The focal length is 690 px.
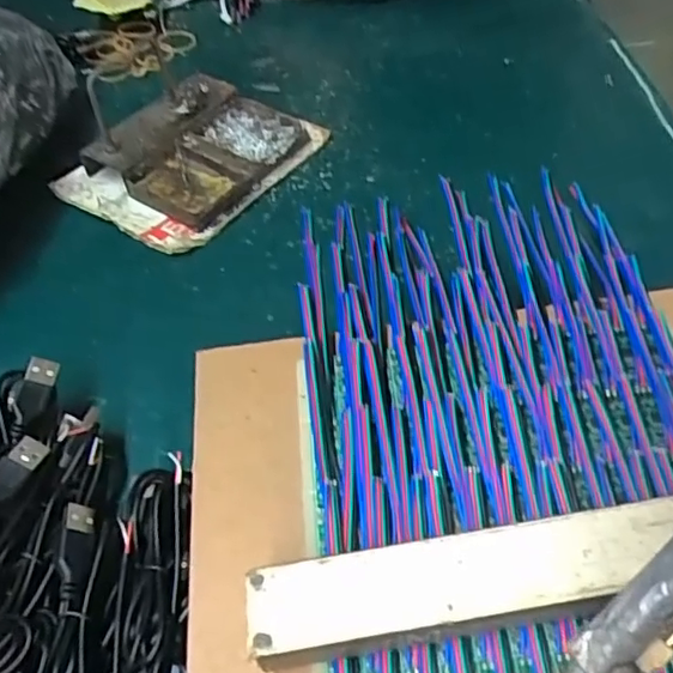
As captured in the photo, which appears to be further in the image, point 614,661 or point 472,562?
point 472,562

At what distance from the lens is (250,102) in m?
0.478

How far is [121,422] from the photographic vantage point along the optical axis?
0.333 metres

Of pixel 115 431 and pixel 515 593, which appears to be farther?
pixel 115 431

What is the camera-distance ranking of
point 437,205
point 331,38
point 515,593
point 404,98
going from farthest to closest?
point 331,38
point 404,98
point 437,205
point 515,593

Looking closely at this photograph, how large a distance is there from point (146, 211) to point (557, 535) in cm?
31.5

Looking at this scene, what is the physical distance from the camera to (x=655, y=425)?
27.3cm

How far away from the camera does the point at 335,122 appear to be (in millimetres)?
487

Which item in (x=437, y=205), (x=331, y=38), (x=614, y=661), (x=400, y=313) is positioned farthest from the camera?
(x=331, y=38)

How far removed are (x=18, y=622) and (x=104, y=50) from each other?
0.465m

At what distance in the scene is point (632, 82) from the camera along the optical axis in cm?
49.9

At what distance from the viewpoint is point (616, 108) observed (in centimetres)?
50.2

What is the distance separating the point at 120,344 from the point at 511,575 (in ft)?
0.777

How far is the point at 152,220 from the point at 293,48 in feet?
0.696

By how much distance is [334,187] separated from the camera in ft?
1.461

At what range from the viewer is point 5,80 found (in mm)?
417

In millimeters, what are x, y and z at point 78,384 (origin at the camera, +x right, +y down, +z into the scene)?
(-129, 24, 348)

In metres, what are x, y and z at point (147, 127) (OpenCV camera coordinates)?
(-0.123, -0.137, 0.454)

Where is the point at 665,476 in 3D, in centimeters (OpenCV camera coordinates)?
(12.2, 5.2, 25.7)

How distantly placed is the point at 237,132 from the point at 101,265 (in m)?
0.136

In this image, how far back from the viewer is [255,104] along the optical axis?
1.568 feet

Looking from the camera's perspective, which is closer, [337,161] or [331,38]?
[337,161]

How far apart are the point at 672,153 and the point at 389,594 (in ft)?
1.294
